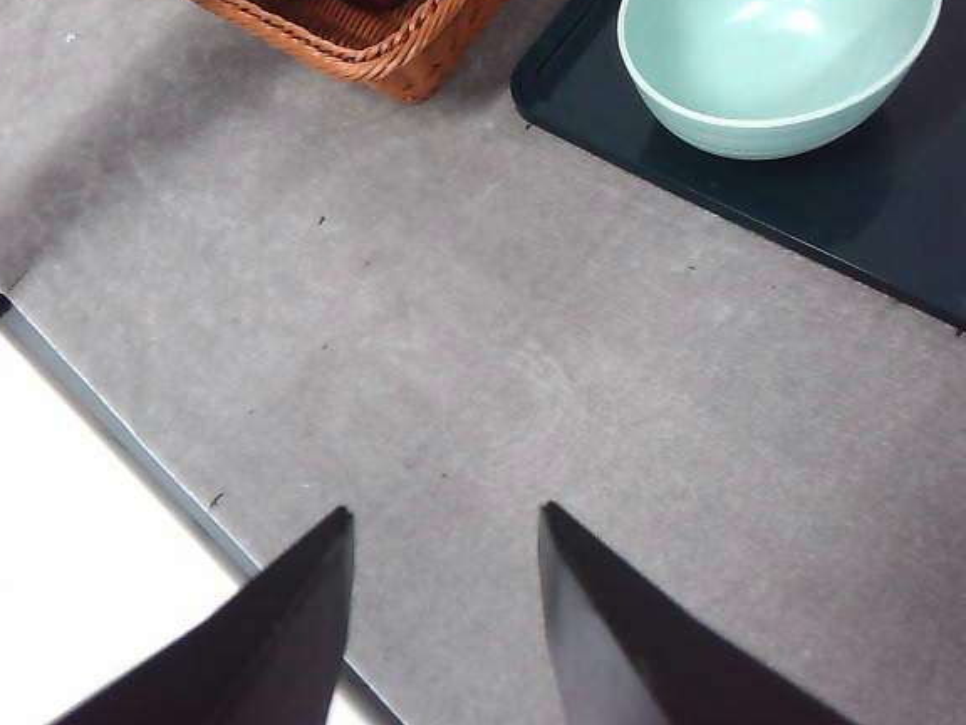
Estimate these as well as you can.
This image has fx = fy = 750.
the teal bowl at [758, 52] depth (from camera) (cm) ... 36.1
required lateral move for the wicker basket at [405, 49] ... left
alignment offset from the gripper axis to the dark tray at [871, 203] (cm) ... right: 17.9, then up: 1.3
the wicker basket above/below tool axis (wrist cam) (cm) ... up: 7.4
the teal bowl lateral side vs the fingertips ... right
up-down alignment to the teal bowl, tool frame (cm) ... up: 7.2
